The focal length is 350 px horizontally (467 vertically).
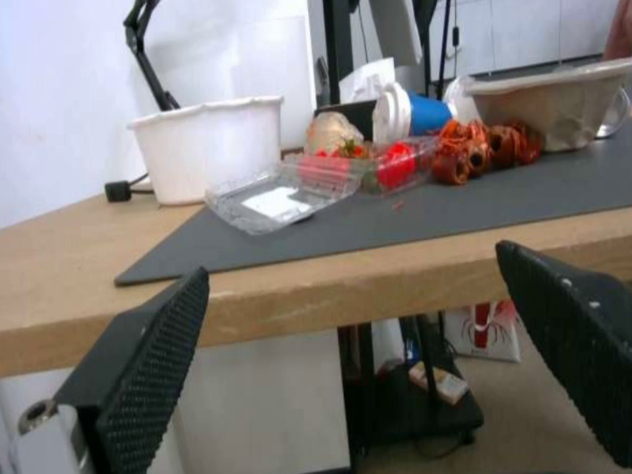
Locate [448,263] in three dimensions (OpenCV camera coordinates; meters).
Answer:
(0.071, 0.011, 0.182)

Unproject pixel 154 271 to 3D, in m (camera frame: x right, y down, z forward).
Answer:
(-0.107, 0.018, 0.236)

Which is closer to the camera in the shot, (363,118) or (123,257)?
(123,257)

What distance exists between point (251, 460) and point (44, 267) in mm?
820

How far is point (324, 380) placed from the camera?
937mm

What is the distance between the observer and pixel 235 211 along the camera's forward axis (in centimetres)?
35.3

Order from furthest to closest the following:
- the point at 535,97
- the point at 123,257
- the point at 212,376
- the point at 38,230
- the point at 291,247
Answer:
the point at 212,376, the point at 38,230, the point at 535,97, the point at 123,257, the point at 291,247

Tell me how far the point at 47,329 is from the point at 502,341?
1.477 meters

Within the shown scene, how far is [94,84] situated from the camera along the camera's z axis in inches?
30.78

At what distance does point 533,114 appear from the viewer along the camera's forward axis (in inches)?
14.81

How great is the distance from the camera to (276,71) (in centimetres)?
73.8

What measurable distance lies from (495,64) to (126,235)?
274.4 centimetres

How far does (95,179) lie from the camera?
824 mm

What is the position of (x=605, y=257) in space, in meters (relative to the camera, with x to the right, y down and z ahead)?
(0.151, 0.008, 0.177)

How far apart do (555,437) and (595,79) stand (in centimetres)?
102.9

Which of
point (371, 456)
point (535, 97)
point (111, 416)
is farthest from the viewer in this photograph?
point (371, 456)

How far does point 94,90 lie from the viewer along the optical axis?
0.784 metres

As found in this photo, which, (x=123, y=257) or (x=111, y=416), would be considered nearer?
(x=111, y=416)

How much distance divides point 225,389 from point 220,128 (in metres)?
0.659

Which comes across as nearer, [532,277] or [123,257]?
[532,277]

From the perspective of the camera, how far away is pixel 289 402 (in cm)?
94.6

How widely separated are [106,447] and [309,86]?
739 millimetres

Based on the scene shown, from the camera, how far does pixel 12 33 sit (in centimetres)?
75.8
